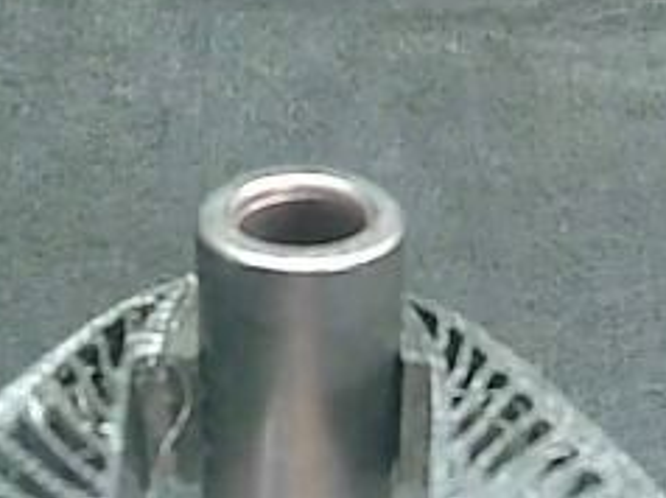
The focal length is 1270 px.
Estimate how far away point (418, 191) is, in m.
0.248
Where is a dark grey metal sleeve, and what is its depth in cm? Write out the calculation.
Location: (300, 398)
Endpoints: (197, 383), (401, 383)
Size in pixels = 401 − 197 = 204 px
Actual size ≈ 1.9 cm
Depth = focal length × actual size ÷ size in pixels = 1270 × 1.9 ÷ 204 = 11.8 cm
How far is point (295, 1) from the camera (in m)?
0.254
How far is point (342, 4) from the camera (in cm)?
25.6
